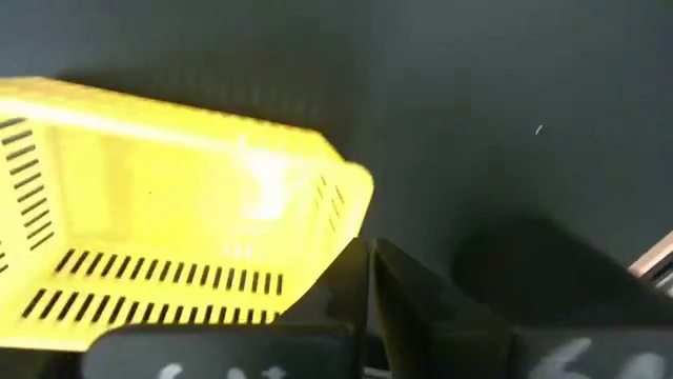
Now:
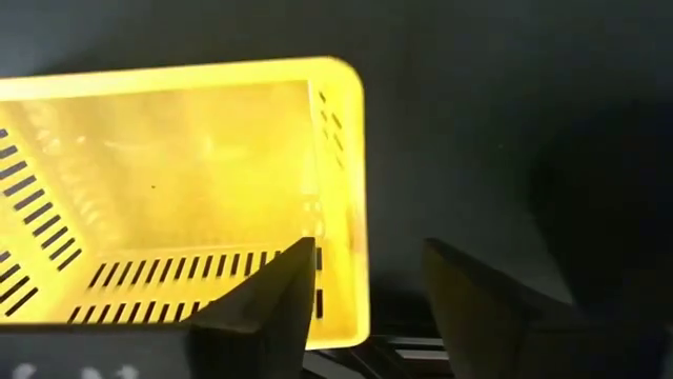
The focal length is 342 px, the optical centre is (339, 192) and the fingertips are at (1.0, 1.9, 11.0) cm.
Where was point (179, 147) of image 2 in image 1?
[178, 173]
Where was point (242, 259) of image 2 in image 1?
[212, 271]
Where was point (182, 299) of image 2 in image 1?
[152, 299]
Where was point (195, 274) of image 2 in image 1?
[166, 277]
